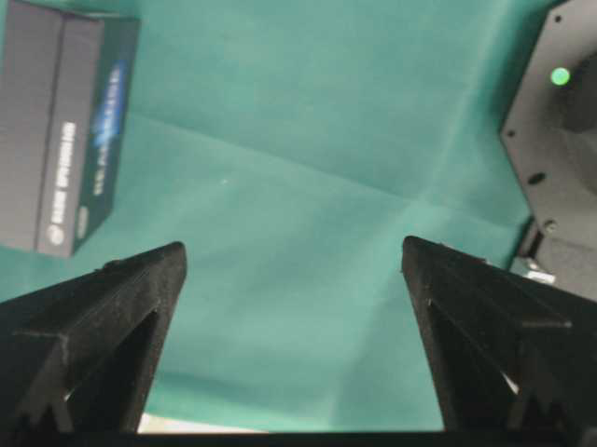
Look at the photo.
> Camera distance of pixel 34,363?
Approx. 8.4 cm.
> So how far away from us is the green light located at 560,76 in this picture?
Approx. 40.0 cm.
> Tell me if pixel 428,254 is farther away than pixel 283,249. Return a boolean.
False
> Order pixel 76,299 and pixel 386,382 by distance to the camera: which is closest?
Pixel 76,299.
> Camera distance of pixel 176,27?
Approx. 40.9 cm.
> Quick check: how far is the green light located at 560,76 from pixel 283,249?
Approx. 22.7 cm.
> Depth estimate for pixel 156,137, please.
Approx. 43.4 cm.
